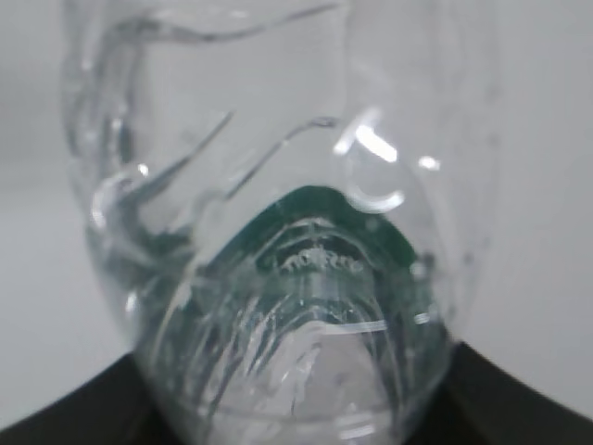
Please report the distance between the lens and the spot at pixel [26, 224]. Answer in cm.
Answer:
About 29.5 centimetres.
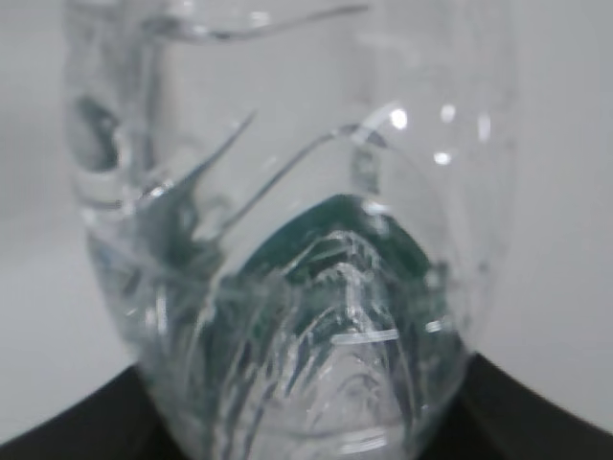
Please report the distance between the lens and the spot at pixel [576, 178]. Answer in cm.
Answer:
About 33.0 centimetres.
